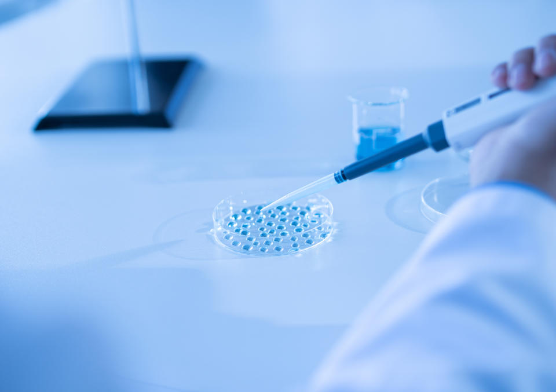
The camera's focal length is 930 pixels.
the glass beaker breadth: 4cm
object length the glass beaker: 7cm
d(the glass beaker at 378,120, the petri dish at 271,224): 16cm
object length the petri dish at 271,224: 9cm
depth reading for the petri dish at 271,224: 71cm
